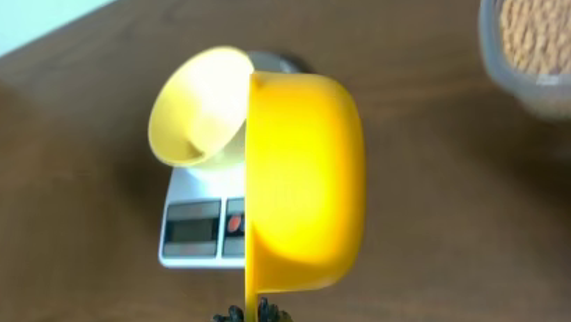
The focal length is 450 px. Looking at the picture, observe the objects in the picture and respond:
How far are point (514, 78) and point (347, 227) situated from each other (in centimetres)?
23.4

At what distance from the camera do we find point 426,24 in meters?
0.431

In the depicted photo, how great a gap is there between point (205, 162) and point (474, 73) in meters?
0.230

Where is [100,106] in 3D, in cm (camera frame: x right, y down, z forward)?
(-26.9, -7.9, 64.0)

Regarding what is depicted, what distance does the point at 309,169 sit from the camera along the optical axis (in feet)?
0.324

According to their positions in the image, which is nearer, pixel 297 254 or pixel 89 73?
pixel 297 254

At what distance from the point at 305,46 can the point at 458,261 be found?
0.274 meters

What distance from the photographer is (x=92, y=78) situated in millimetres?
687

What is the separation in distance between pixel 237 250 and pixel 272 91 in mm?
302

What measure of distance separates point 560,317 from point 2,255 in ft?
2.129

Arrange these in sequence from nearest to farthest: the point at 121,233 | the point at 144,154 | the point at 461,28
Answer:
the point at 461,28, the point at 121,233, the point at 144,154

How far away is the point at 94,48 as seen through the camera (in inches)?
28.68

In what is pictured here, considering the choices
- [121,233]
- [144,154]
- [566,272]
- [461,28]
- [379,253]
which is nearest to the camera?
[566,272]

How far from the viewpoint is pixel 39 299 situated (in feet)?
1.688

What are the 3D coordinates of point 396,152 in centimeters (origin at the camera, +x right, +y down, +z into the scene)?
(9.0, -0.6, 38.5)

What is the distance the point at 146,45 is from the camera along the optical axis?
0.651 metres

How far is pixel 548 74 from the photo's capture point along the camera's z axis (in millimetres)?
294

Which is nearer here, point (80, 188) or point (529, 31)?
point (529, 31)

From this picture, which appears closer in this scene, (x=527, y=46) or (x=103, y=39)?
(x=527, y=46)

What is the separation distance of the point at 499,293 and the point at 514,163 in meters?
0.094

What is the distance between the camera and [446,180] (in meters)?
0.354

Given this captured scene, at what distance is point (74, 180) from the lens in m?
0.588

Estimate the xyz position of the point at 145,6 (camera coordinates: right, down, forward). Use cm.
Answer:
(-22.0, -24.1, 70.3)
